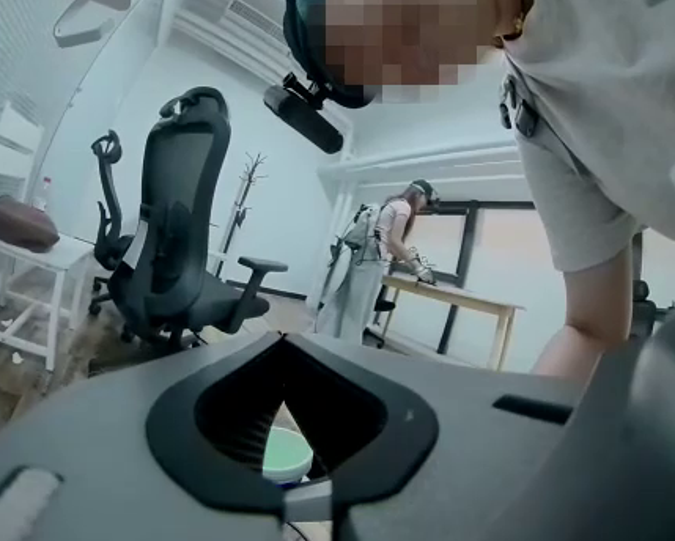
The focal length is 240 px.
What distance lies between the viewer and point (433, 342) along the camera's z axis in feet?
9.504

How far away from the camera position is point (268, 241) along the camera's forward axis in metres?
3.094

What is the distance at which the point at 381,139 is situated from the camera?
3.246 m

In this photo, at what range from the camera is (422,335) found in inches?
118.09

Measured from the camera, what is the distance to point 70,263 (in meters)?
0.480

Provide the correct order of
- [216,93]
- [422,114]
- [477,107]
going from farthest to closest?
1. [422,114]
2. [477,107]
3. [216,93]

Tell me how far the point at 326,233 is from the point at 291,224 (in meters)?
0.663

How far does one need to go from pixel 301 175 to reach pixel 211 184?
2.969 meters

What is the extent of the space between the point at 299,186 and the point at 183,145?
2.841m

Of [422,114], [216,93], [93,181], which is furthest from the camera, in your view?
[422,114]

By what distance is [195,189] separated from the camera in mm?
600

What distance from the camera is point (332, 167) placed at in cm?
322.9

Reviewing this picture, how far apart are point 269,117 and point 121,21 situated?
231.2cm

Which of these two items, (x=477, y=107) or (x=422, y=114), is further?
(x=422, y=114)

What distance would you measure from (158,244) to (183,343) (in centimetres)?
54.2

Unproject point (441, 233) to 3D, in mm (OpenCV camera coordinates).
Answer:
(1315, -422, 2952)

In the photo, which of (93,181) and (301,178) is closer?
(93,181)

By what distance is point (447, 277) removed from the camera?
2.831 meters

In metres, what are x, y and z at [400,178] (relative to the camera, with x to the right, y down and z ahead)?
(0.862, -1.170, 2.977)

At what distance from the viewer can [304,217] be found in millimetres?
3463

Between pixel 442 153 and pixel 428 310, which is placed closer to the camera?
pixel 442 153

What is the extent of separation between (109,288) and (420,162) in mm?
2803

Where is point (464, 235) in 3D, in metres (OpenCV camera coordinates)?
(1.504, -0.359, 2.712)
